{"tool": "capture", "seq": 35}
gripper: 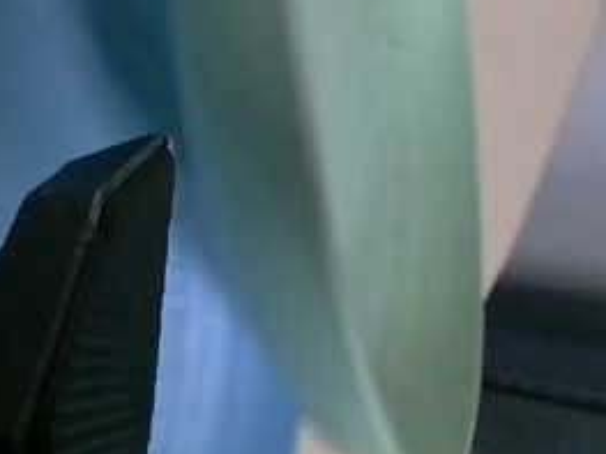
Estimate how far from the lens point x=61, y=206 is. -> Roughly 7.5 centimetres.
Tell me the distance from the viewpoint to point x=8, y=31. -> Its depth is about 15.5 centimetres.
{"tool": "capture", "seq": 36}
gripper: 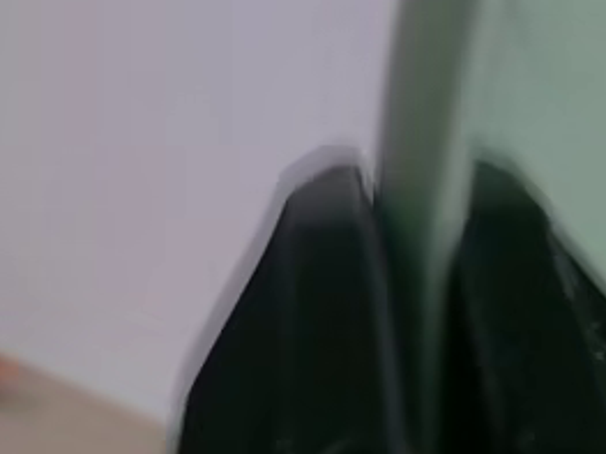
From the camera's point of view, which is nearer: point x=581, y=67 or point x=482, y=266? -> Going with point x=482, y=266.
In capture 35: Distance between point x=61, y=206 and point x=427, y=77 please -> Just about 19.5 centimetres.
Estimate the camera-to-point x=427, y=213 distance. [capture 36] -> Its depth is about 7.3 centimetres.
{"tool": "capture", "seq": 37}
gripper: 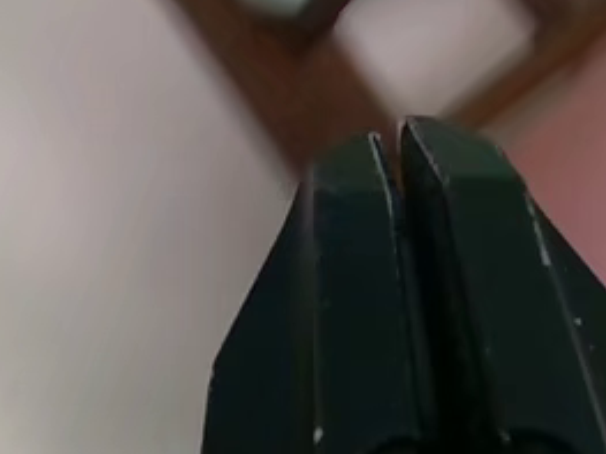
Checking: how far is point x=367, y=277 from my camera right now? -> Close to 6.9 centimetres.
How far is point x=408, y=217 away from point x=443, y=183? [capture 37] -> Somewhere around 0.7 centimetres.
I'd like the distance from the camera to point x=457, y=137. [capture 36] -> Close to 7.1 centimetres.
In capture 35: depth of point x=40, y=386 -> It's about 6.4 centimetres away.
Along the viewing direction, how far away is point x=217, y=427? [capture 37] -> Roughly 6.2 centimetres.
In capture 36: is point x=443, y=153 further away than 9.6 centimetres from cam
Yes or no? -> No.
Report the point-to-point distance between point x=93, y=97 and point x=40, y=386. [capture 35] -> That's roughly 11.6 centimetres.
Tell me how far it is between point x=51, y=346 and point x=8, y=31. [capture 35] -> Best guess: 10.4 centimetres.
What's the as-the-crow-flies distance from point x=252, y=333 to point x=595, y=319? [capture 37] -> roughly 2.5 centimetres
